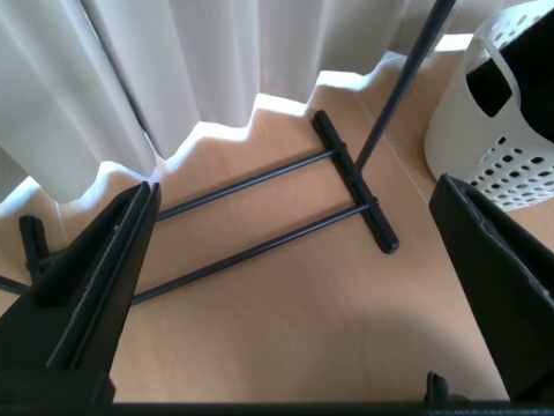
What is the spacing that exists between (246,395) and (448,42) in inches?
43.84

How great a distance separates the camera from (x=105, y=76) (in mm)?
634

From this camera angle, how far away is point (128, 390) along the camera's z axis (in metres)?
0.75

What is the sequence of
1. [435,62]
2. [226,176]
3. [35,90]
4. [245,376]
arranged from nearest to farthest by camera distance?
[35,90]
[245,376]
[226,176]
[435,62]

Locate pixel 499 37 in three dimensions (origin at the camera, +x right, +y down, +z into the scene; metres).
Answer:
(0.484, -0.372, 0.827)

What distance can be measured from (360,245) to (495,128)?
36.9 cm

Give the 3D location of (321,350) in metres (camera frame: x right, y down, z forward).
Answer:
(0.094, 0.302, 0.799)

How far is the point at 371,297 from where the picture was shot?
0.85 meters

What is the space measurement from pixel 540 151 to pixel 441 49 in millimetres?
615

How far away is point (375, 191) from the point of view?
95.1 cm

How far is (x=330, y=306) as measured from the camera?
0.84 meters

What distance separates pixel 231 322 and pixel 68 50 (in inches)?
23.43

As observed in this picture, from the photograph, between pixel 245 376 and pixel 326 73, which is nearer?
pixel 245 376

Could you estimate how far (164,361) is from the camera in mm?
778

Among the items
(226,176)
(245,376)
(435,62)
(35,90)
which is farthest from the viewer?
(435,62)

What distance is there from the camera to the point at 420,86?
1.09m

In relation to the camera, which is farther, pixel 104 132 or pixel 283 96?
pixel 283 96

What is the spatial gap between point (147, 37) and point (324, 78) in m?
0.56

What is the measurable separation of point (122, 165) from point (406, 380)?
0.82 meters

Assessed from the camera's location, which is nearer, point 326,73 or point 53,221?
point 53,221

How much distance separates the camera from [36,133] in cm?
69.0

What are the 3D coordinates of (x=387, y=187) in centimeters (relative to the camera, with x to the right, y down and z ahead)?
(27.7, -5.1, 95.7)

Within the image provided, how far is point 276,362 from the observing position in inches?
30.96
